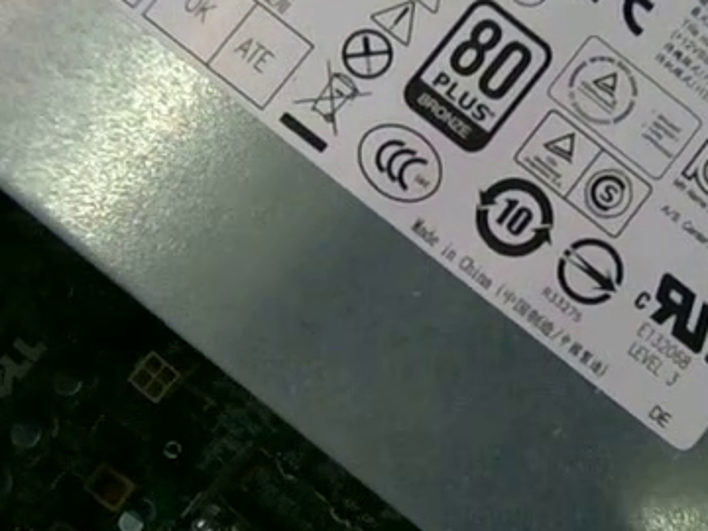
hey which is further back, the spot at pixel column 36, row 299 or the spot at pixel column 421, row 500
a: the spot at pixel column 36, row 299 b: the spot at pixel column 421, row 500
a
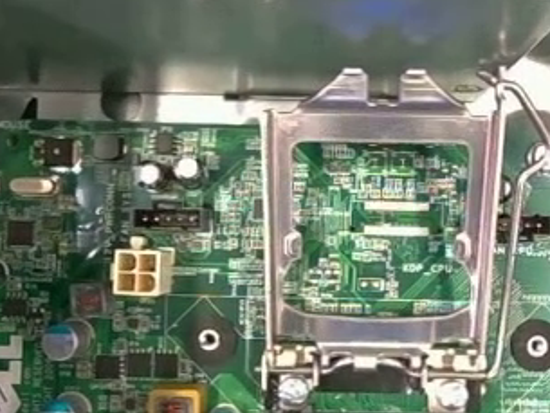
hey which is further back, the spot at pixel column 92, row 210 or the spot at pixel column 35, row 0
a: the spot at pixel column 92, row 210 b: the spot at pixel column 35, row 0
a
